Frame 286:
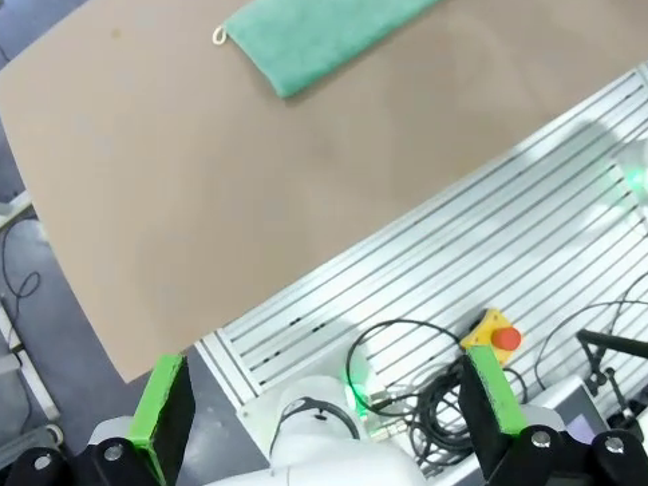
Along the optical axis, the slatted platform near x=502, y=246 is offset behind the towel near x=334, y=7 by 11.5 cm.
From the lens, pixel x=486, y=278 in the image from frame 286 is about 80.3 cm away.
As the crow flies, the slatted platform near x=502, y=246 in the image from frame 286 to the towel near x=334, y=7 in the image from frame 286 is 48.7 cm.
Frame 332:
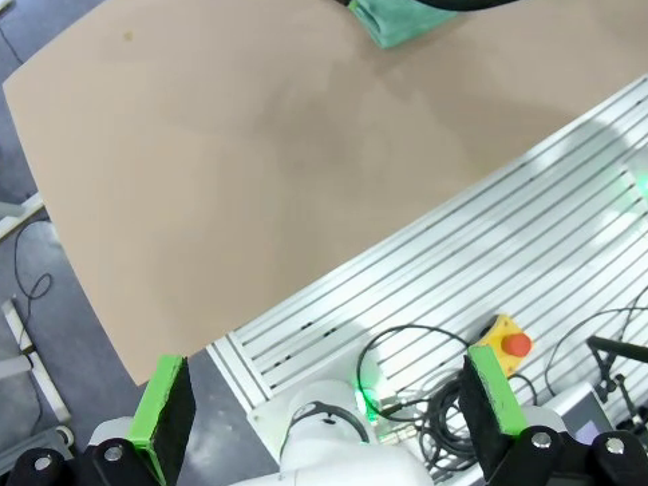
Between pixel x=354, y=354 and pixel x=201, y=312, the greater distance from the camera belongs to pixel x=354, y=354.
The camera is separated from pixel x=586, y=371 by 78.3 cm.
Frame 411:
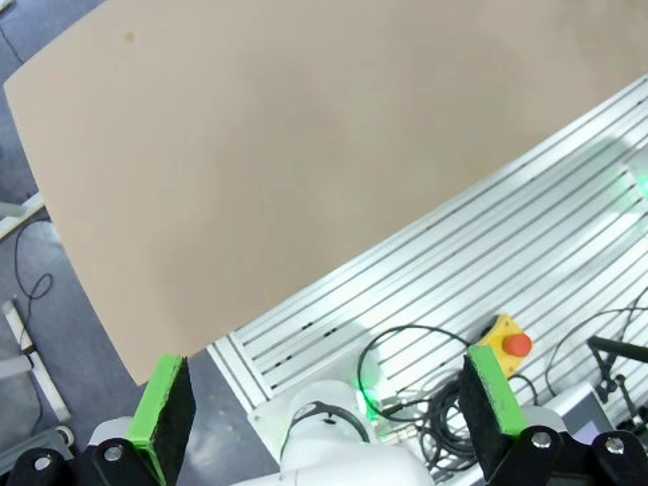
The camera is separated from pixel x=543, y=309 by 79.2 cm.
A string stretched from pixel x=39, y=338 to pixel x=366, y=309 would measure 142.6 cm.
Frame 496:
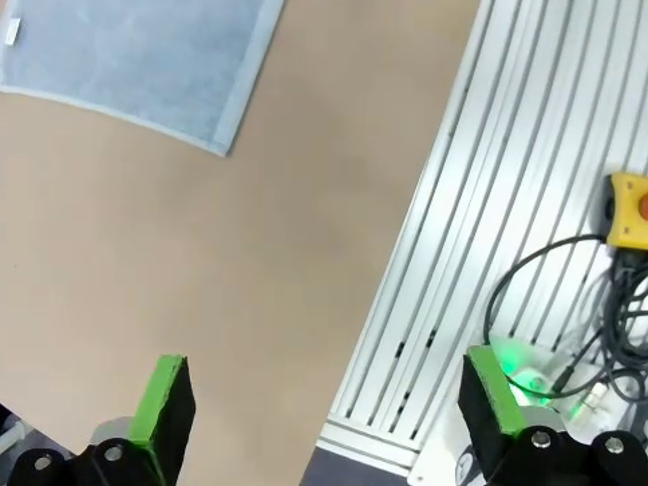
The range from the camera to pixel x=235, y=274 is 45.0 cm.
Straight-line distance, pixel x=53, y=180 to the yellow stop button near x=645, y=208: 63.2 cm.
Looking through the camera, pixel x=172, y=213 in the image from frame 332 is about 69.4 cm away.
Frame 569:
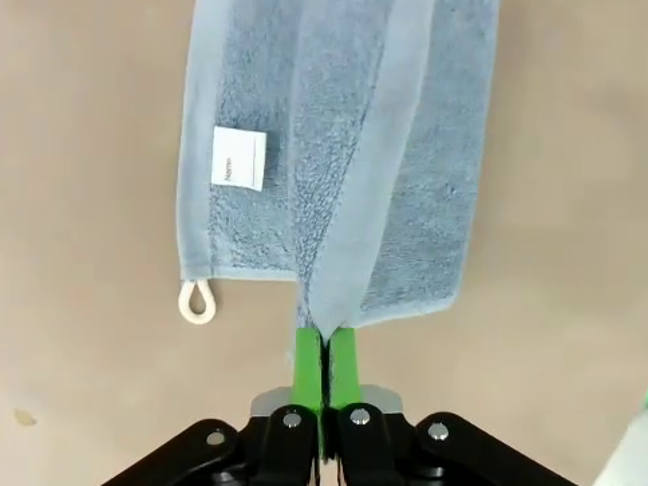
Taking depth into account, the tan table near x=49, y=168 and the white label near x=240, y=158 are 11.9 cm apart.
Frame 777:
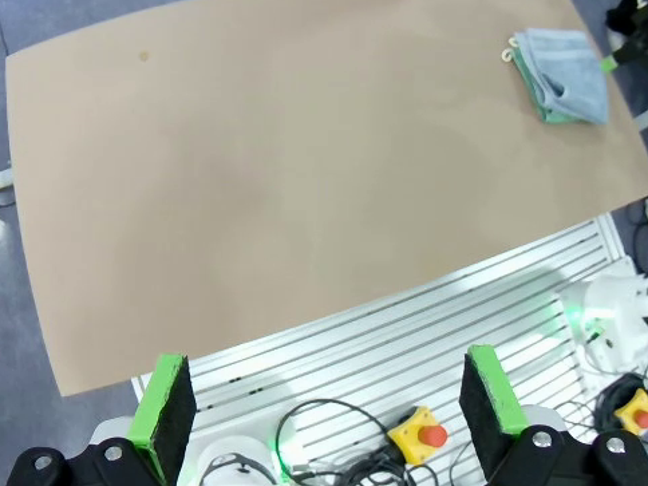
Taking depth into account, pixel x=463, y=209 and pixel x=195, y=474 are 63.4 cm apart.
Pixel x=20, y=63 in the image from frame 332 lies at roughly 167.8 cm from the camera.
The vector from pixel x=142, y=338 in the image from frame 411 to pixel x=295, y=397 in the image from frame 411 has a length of 27.5 cm.
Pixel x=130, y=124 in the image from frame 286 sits 69.3 cm from the camera.
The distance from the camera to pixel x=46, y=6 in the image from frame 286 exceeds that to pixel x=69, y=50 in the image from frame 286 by 94.2 cm.
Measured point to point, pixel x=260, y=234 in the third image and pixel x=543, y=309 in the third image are 50.5 cm apart.
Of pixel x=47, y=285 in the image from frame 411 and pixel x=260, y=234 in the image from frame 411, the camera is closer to pixel x=260, y=234 in the image from frame 411.
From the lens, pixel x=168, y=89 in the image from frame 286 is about 69.3 cm away.
